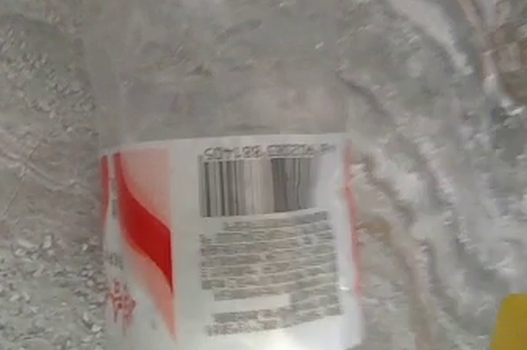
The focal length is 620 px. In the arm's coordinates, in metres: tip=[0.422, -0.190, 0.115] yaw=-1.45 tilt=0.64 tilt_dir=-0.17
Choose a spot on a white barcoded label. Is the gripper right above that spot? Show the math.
White barcoded label: pixel (230, 264)
Going straight down, the gripper lands at: (150, 293)
Gap right in the image ≈ 0.016 m
Gap up in the image ≈ 0.006 m
Image right, in the arm's axes = (cos(yaw), sin(yaw)) = (cos(-1.45), sin(-1.45)) = (0.121, -0.993)
Image up, in the arm's axes = (-sin(yaw), cos(yaw)) = (0.993, 0.121)
Move = gap right * image right + gap up * image up = 0.016 * (0.121, -0.993) + 0.006 * (0.993, 0.121) = (0.008, -0.015) m
New position = tip + move = (0.422, -0.190) + (0.008, -0.015) = (0.430, -0.205) m
Distance to move = sqrt(0.008^2 + (-0.015)^2) = 0.017 m
Lined up (within 0.02 m)? 0.017 < 0.02, so yes
